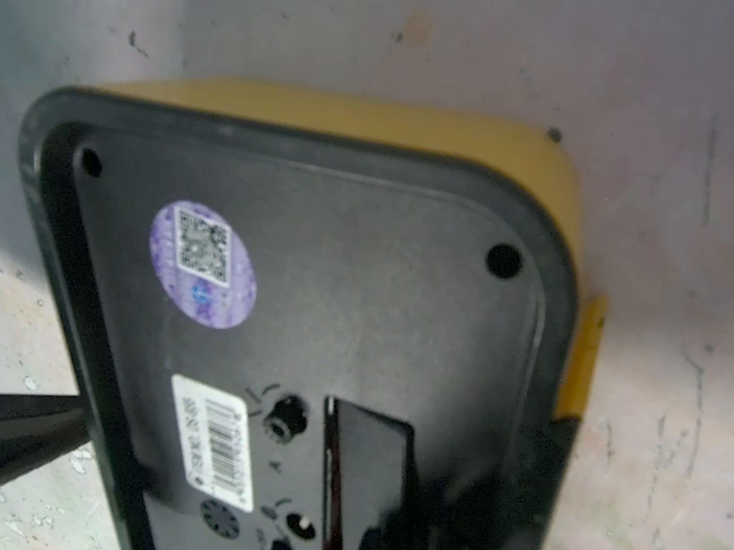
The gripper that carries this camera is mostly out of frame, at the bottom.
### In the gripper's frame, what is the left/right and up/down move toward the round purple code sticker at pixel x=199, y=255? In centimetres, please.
Move the gripper 4 centimetres left and 5 centimetres up.

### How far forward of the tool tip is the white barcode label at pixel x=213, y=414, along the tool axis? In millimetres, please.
That'd be 16 millimetres.

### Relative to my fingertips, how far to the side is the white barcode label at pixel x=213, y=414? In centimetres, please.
Around 4 centimetres left.

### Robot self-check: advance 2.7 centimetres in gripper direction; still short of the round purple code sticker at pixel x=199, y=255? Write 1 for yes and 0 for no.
0

